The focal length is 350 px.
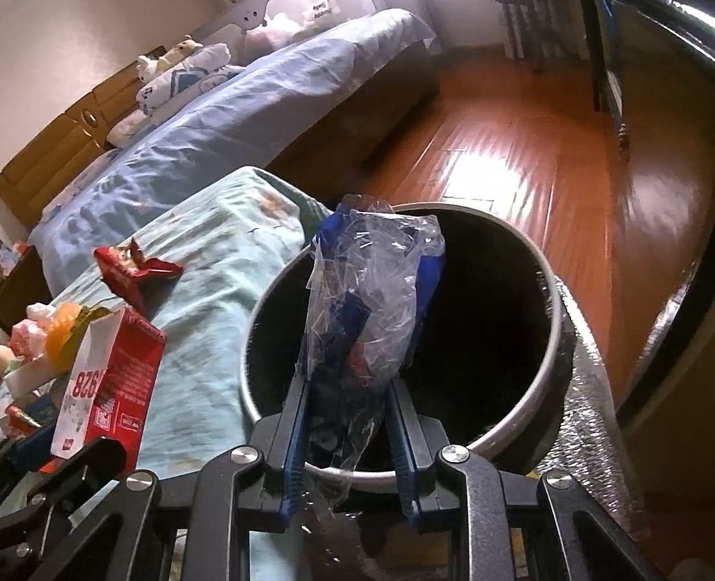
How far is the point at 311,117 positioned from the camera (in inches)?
36.91

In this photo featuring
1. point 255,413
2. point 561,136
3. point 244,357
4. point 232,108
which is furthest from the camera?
point 561,136

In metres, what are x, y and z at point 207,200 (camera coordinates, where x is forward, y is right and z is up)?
(0.395, -0.183, 0.111)

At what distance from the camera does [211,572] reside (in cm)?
4.2

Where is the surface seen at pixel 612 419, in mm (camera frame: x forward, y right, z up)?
(284, 272, -134)

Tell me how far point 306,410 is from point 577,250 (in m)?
0.832

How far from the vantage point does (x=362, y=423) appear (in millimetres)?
116

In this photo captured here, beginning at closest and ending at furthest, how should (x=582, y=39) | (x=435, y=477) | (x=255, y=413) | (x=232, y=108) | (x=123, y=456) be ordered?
(x=435, y=477) < (x=123, y=456) < (x=255, y=413) < (x=232, y=108) < (x=582, y=39)

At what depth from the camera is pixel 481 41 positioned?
1866 mm

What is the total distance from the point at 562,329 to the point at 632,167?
0.365 m

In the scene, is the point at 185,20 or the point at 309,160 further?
the point at 185,20

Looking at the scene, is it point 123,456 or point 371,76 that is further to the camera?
point 371,76

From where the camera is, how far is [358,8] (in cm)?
142.7

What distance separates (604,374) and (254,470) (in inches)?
15.77

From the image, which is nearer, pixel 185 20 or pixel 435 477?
pixel 435 477

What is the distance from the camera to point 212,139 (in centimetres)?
71.4

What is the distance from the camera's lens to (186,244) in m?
0.332

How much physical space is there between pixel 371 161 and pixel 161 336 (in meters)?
1.283

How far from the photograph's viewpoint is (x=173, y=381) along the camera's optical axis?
21.0 centimetres

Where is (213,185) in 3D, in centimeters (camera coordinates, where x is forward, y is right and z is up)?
(42.2, -18.7, 13.8)

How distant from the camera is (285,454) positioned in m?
0.079

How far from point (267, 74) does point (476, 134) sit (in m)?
0.809

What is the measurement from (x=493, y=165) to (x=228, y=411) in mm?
1128
